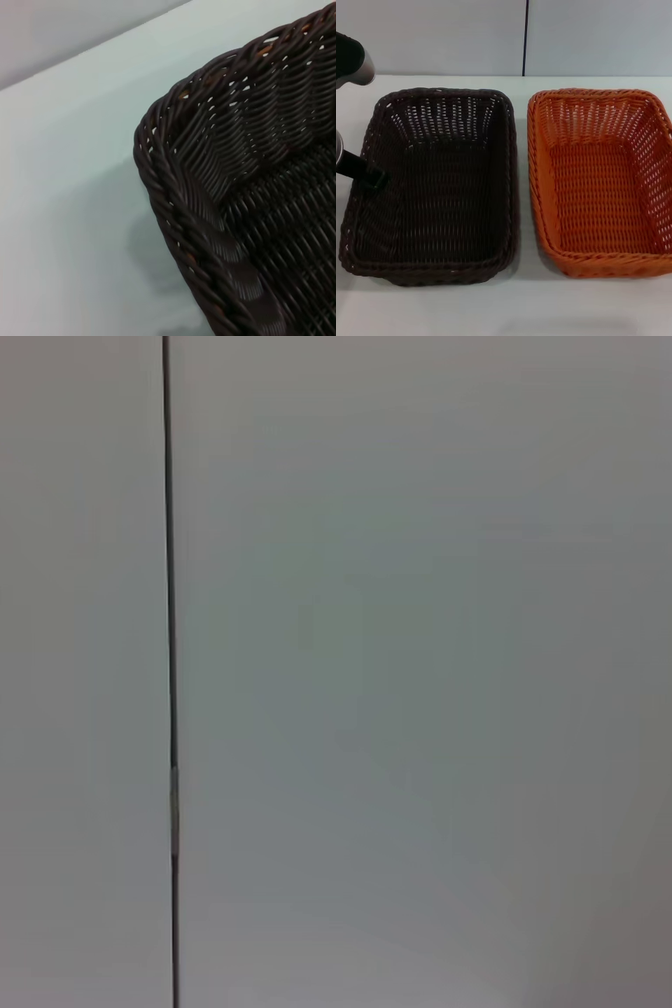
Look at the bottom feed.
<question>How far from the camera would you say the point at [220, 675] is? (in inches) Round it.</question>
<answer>That's 18 inches.</answer>
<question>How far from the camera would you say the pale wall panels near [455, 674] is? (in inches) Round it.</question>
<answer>That's 19 inches.</answer>
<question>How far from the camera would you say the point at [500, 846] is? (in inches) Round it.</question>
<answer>That's 20 inches.</answer>
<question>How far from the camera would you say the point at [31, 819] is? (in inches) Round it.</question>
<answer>That's 17 inches.</answer>
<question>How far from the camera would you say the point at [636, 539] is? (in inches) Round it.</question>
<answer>That's 21 inches.</answer>
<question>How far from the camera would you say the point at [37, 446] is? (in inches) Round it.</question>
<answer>That's 17 inches.</answer>
